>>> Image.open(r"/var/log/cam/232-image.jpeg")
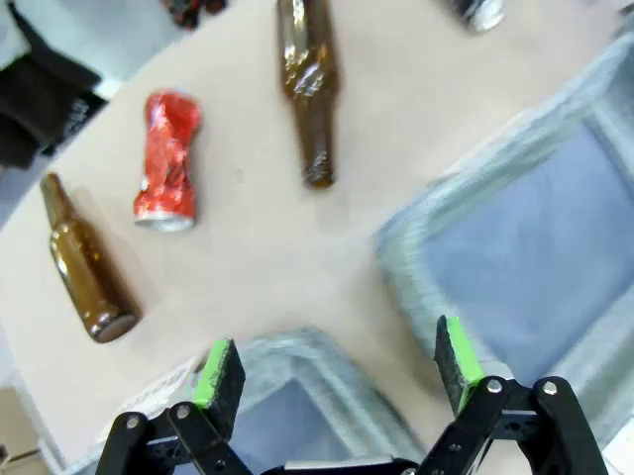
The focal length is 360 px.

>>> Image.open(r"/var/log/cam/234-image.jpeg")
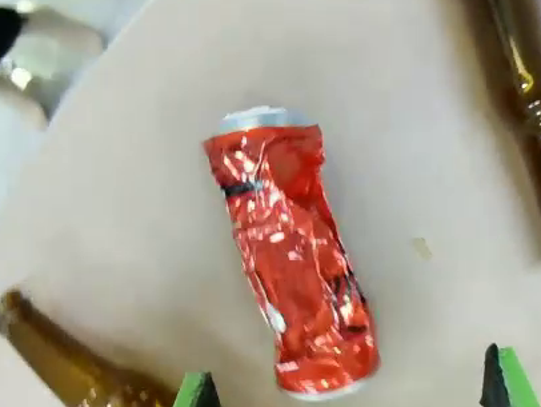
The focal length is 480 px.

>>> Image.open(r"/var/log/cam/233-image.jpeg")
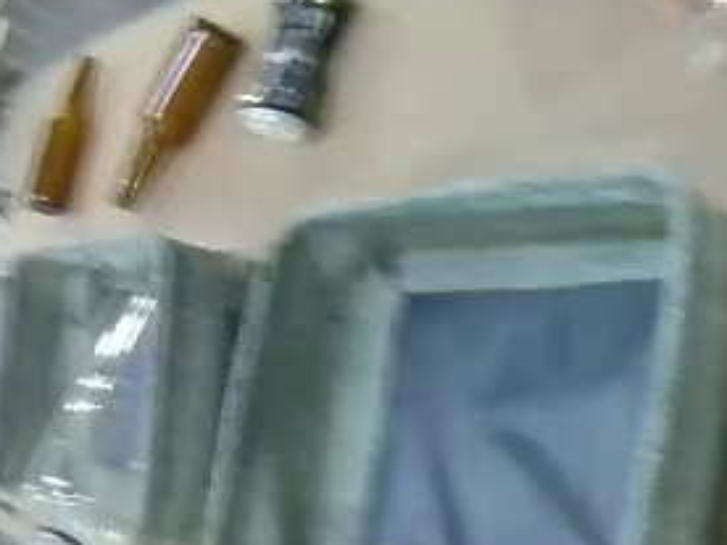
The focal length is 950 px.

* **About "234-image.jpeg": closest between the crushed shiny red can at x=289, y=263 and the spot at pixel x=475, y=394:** The crushed shiny red can at x=289, y=263
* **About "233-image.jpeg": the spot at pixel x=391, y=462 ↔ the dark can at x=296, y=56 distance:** 13.1 inches
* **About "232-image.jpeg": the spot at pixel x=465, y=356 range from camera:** 4.3 inches
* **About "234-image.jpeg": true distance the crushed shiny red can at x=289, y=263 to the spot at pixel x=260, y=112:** 2.5 inches
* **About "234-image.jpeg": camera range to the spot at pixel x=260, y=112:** 7.8 inches
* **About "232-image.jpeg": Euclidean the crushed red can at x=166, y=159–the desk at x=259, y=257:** 4.5 inches
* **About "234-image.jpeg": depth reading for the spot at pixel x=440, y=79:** 8.9 inches
